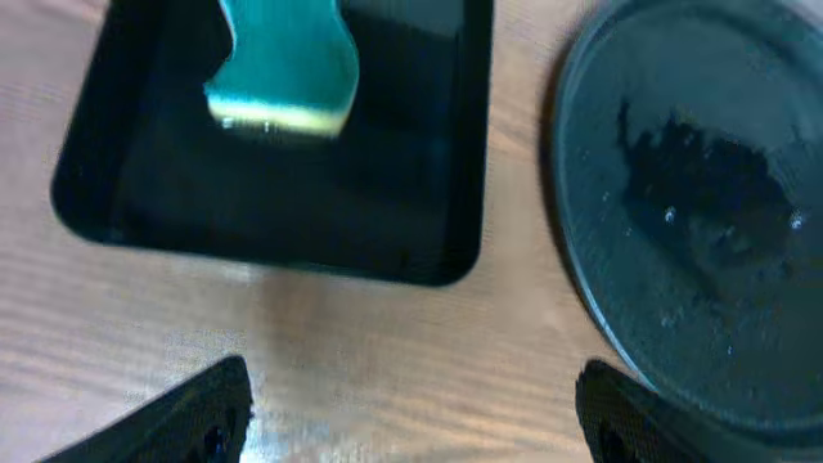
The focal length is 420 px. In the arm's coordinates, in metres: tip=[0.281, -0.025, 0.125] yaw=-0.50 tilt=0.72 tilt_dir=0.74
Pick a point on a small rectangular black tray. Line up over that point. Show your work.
Small rectangular black tray: pixel (361, 205)
Spot straight below the gripper: (343, 347)
Error right in the picture ≈ 0.007 m
Error up in the picture ≈ 0.079 m
Picture right, in the arm's axes = (cos(yaw), sin(yaw)) = (cos(-0.50), sin(-0.50)) = (0.878, -0.479)
Picture up, in the arm's axes = (-sin(yaw), cos(yaw)) = (0.479, 0.878)
Move = error right × picture right + error up × picture up = 0.007 × (0.878, -0.479) + 0.079 × (0.479, 0.878) = (0.044, 0.066) m
New position = tip + move = (0.281, -0.025) + (0.044, 0.066) = (0.325, 0.041) m
Distance to move = √(0.044² + 0.066²) = 0.079 m
Lined up before the move (within 0.02 m)? 0.079 ≥ 0.02, so no
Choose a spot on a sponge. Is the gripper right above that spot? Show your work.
Sponge: pixel (280, 89)
Spot straight below the gripper: (343, 347)
Error right in the picture ≈ -0.040 m
Error up in the picture ≈ 0.128 m
Picture right, in the arm's axes = (cos(yaw), sin(yaw)) = (cos(-0.50), sin(-0.50)) = (0.878, -0.479)
Picture up, in the arm's axes = (-sin(yaw), cos(yaw)) = (0.479, 0.878)
Move = error right × picture right + error up × picture up = -0.040 × (0.878, -0.479) + 0.128 × (0.479, 0.878) = (0.026, 0.132) m
New position = tip + move = (0.281, -0.025) + (0.026, 0.132) = (0.307, 0.107) m
Distance to move = √(0.026² + 0.132²) = 0.135 m
Lined up (within 0.02 m)? 0.135 ≥ 0.02, so no
